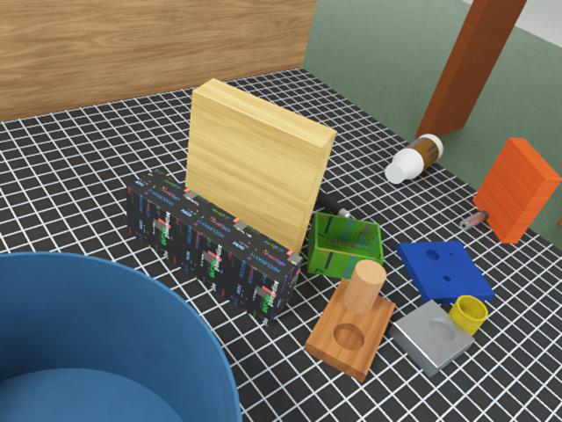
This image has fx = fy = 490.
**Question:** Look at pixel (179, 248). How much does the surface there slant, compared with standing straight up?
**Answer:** approximately 0 degrees

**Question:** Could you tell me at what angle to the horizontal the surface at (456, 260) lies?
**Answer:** approximately 0 degrees

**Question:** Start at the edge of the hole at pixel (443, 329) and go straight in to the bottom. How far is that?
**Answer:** approximately 7 mm

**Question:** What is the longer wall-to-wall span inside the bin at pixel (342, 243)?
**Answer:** approximately 72 mm

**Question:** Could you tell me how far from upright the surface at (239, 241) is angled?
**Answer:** approximately 90 degrees

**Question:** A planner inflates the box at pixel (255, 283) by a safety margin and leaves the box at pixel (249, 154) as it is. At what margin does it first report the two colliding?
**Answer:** approximately 6 mm

